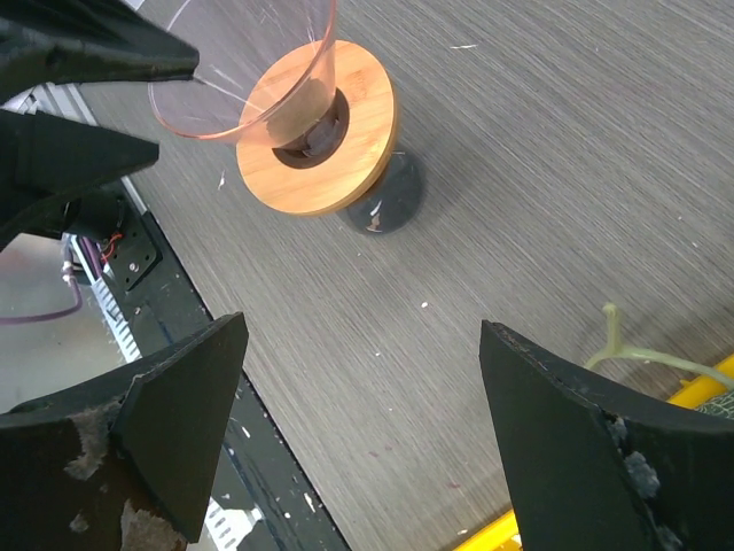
Is the dripper at (315, 131) less than 20 cm from the gripper's fingertips? Answer in JSON. Answer: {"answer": true}
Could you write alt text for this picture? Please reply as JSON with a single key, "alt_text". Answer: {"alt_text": "Robot wrist view of a grey wood-grain table with a clear pinkish cone in a round wooden collar, black gripper fingers, and a yellow-rimmed container at the lower right."}
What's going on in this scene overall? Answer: A camera looks down past two open black gripper fingers at a grey wood-grain table. At the top left, another pair of black fingers is at a clear pinkish cone set in a round wooden collar. Part of a yellow-rimmed container and a pale green stem-like piece show at the lower right.
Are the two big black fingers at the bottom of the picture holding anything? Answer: No, there's nothing between them.
